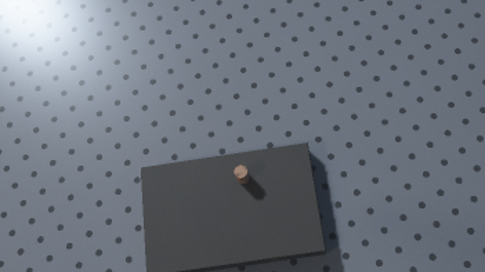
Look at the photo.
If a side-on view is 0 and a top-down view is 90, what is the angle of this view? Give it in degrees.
about 69 deg

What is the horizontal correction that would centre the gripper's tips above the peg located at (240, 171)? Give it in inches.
about 3 in

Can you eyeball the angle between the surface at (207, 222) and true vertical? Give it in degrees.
about 90 deg

